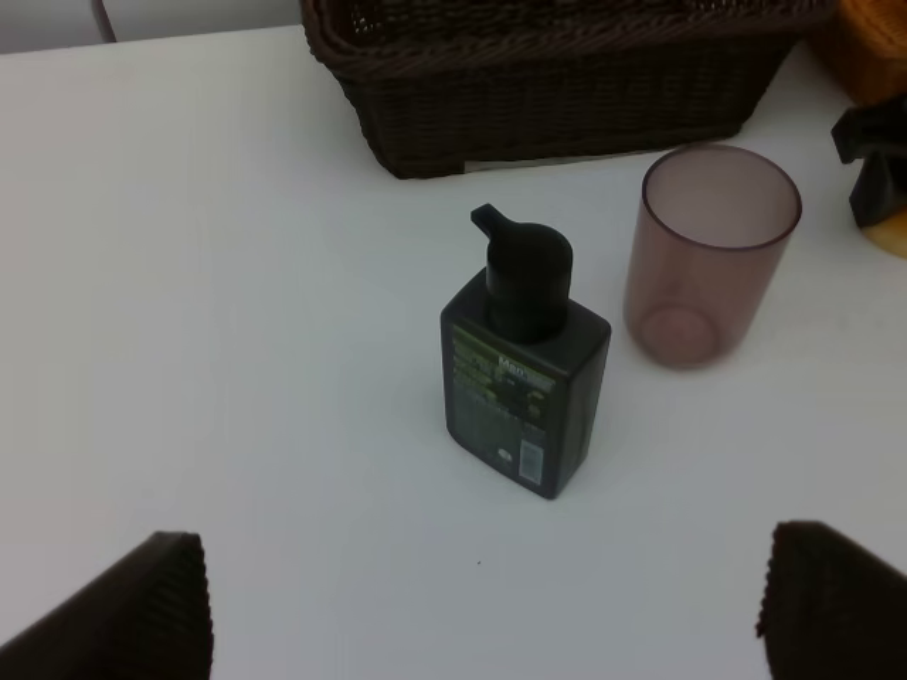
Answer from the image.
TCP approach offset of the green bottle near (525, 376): 19.7 centimeters
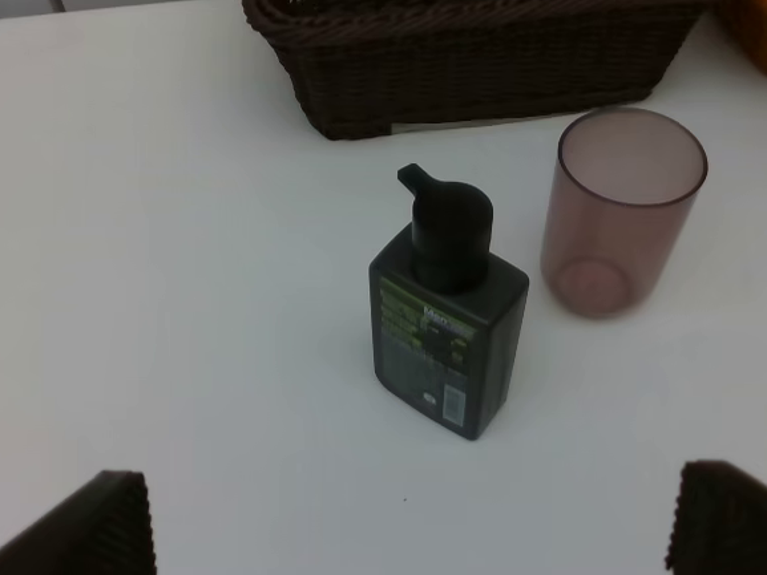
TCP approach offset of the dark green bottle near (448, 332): 19.9 centimeters
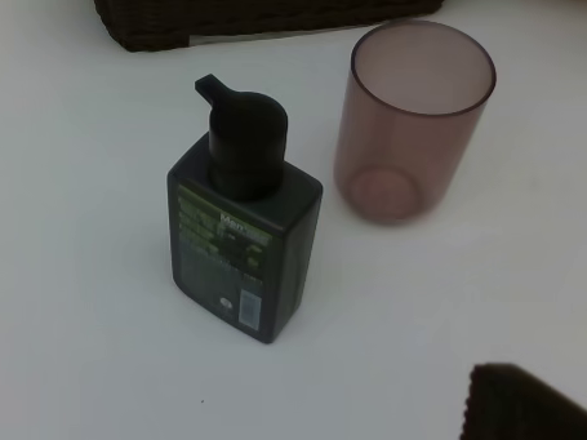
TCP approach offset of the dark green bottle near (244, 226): 19.6 centimeters
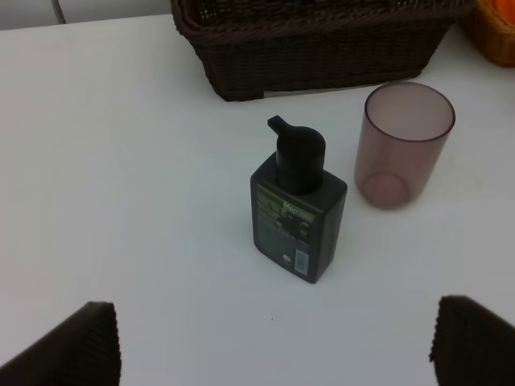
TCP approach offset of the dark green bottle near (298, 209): 19.5 centimeters
